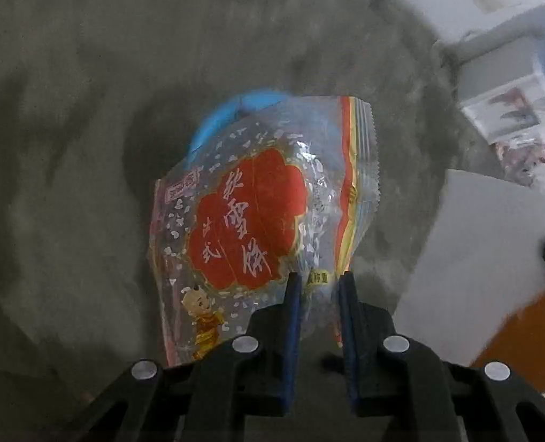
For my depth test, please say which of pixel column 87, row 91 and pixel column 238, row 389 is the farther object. Pixel column 87, row 91.
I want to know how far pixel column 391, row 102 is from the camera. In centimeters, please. Around 83.7 cm.
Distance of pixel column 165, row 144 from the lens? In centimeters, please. Around 55.4 cm.
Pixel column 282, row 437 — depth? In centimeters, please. Around 57.9 cm.
